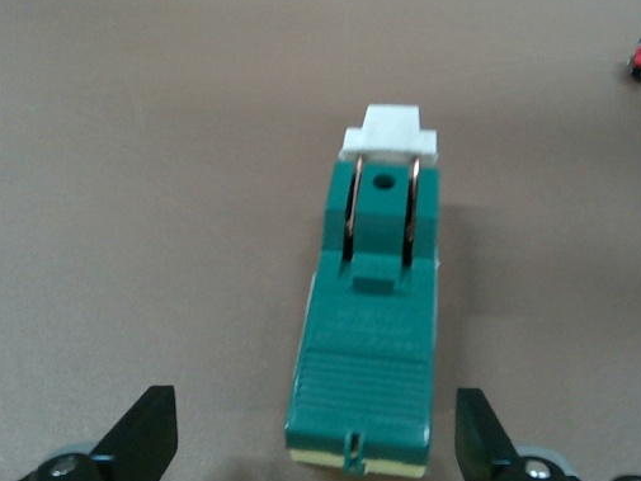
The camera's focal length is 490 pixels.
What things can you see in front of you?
A green and white knife switch, a partly visible red and black object, and gripper fingers
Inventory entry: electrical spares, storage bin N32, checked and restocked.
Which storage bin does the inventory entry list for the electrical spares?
Bin N32
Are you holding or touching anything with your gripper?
No, my gripper isn't holding or touching anything.
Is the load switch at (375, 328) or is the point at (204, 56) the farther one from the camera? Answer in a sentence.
Out of the load switch at (375, 328) and the point at (204, 56), the one further from the camera is the point at (204, 56).
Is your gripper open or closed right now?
My gripper is open, with its two fingers spread well apart.
